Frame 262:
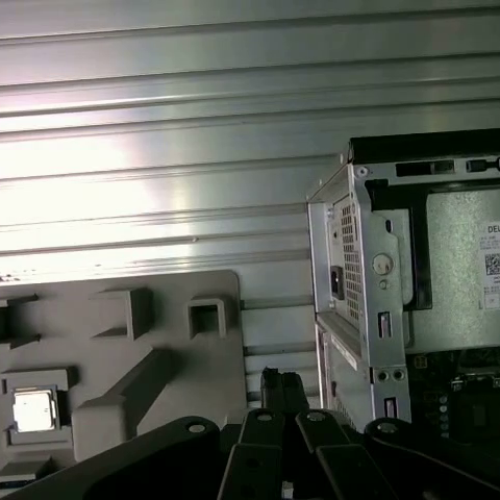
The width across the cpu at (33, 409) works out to 1.3 inches.
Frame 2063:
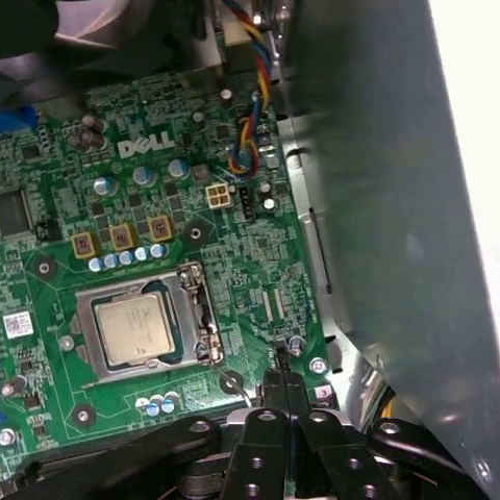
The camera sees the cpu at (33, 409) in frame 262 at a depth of 13.1 inches.
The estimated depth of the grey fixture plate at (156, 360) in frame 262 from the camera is 12.4 inches.
